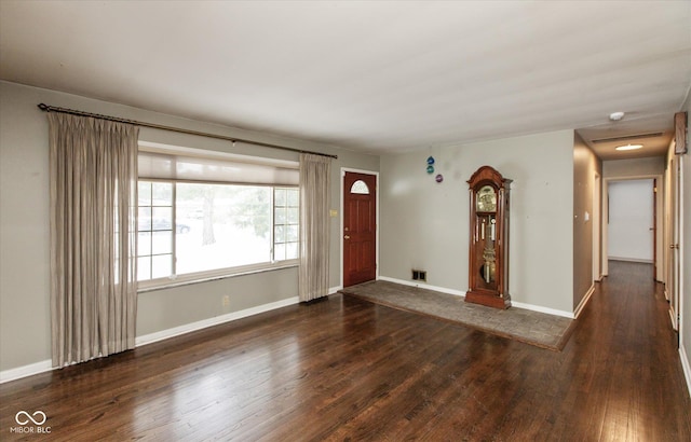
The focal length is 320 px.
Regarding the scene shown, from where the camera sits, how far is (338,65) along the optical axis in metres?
2.30

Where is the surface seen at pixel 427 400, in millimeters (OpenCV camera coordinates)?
(611, 1348, 2402)

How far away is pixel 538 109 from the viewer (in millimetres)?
3281

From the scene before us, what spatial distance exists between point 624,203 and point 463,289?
6.75 m

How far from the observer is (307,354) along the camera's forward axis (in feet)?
10.4

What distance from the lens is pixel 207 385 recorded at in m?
2.61

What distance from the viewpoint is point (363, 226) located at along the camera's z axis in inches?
234

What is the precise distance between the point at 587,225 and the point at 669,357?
8.06ft

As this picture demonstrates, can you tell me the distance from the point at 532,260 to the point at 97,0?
503 cm

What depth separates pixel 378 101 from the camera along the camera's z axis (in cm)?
308

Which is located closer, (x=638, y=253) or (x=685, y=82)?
(x=685, y=82)

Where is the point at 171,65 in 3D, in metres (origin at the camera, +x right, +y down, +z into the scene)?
(-1.25, -1.12, 2.30)

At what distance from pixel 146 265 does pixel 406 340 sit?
2.95m

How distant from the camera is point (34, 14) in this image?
1706mm

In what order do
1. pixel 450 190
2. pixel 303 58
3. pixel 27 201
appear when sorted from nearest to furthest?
pixel 303 58
pixel 27 201
pixel 450 190

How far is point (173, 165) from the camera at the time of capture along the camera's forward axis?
3607mm

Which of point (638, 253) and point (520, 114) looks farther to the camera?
point (638, 253)

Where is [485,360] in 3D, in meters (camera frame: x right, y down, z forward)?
(1.33, 1.33, 3.04)

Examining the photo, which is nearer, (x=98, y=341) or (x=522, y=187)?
(x=98, y=341)

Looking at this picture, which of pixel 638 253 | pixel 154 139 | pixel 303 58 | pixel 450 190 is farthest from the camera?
pixel 638 253

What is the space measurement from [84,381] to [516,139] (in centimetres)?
555

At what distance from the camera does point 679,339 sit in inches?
127

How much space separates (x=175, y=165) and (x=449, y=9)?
3187mm
